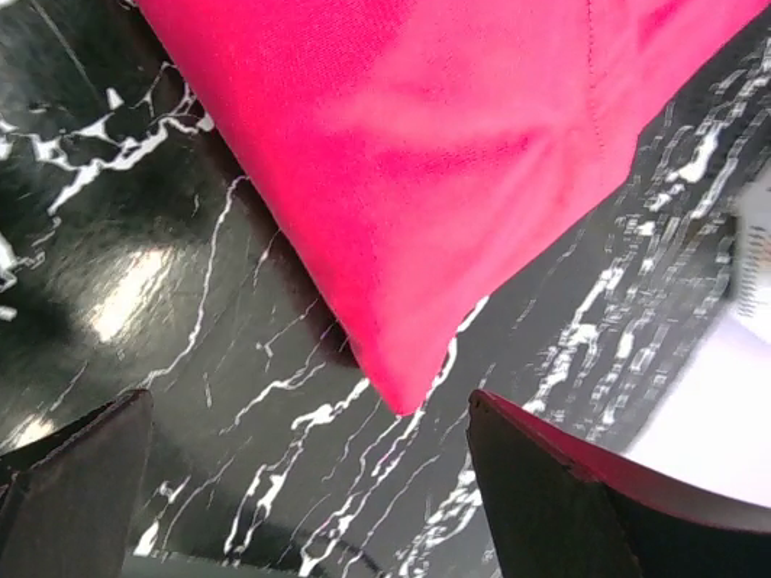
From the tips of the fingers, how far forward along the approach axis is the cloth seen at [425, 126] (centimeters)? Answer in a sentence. The forward offset of the cloth seen at [425, 126] from the gripper's fingertips along the gripper's axis is 8.0 centimeters.
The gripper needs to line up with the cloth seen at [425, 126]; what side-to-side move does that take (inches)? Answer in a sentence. The left-right offset of the cloth seen at [425, 126] with respect to the end effector is 1.5 inches to the right.
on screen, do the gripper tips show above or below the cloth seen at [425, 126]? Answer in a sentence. In the image, the gripper tips are below the cloth seen at [425, 126].
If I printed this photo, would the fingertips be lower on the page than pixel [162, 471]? No.
